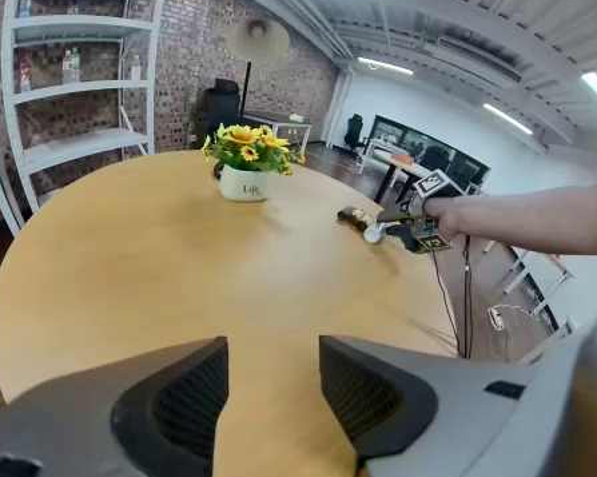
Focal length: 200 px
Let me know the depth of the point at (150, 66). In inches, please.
35.8 inches.
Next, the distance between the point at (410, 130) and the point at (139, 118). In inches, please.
230.8 inches.
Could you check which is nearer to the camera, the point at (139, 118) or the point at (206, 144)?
The point at (206, 144).
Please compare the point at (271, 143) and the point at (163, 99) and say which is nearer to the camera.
The point at (271, 143).
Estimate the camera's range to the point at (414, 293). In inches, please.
15.2 inches.
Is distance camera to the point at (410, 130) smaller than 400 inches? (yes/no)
Yes.
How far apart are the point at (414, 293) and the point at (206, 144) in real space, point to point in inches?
21.5 inches.
